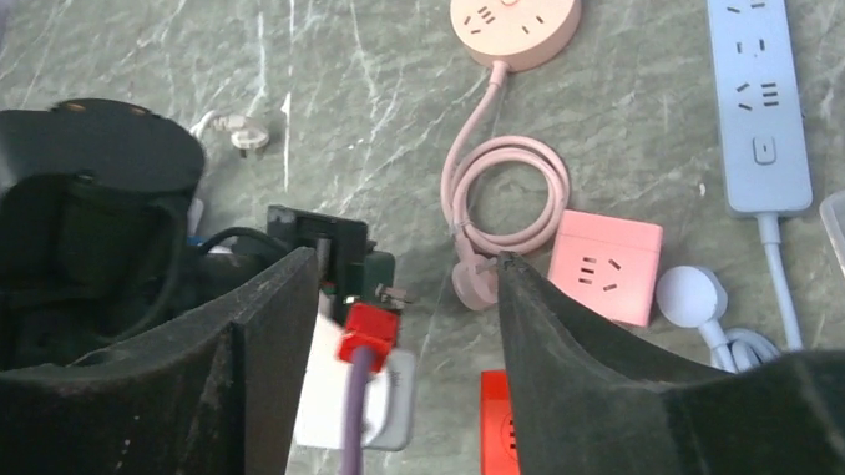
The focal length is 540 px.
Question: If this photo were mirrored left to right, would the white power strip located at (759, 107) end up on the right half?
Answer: No.

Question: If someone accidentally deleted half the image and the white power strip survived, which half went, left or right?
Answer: Left.

